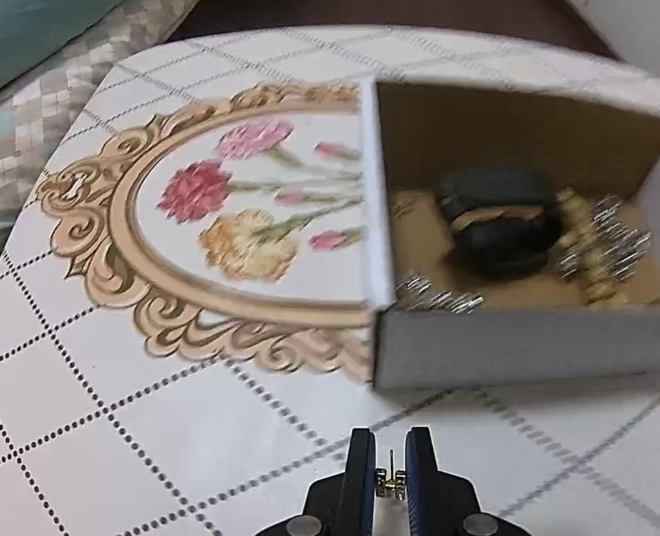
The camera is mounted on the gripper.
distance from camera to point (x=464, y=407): 17.2 centimetres
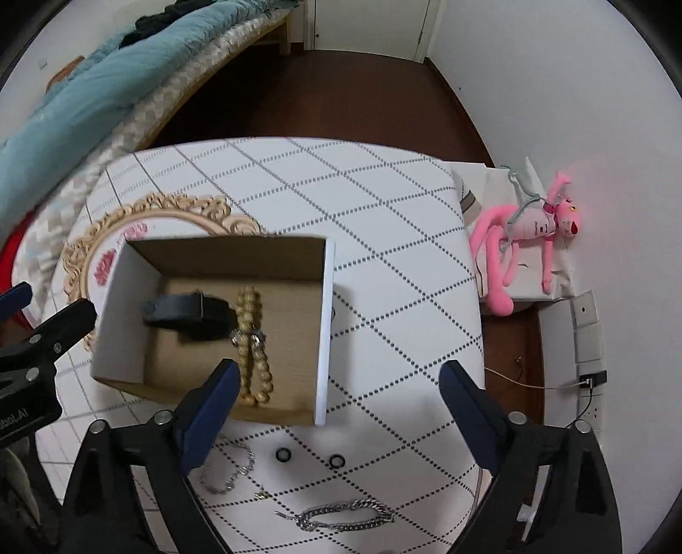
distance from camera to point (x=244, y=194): 27.1 centimetres
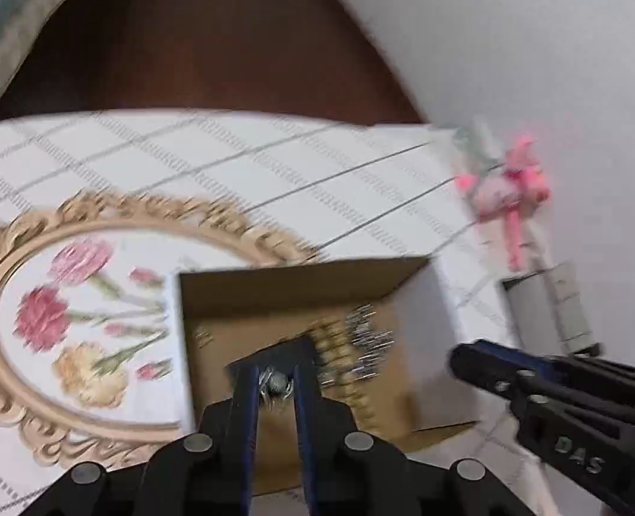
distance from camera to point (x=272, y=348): 19.7 centimetres
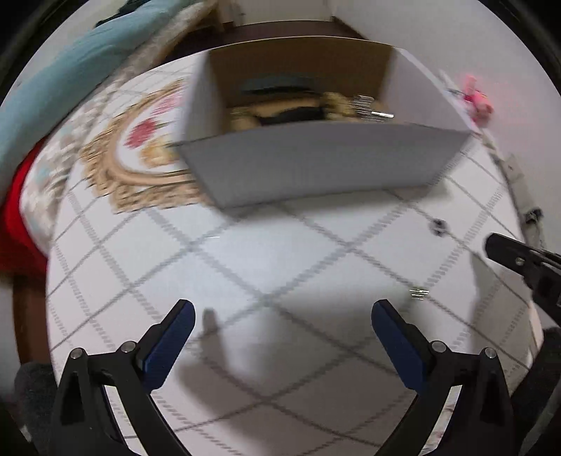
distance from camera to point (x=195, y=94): 10.5 centimetres
